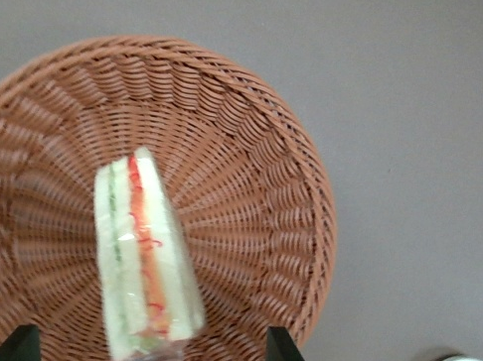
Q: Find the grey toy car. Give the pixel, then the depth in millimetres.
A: Not found
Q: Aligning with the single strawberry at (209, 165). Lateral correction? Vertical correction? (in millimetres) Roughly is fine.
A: No single strawberry in this image
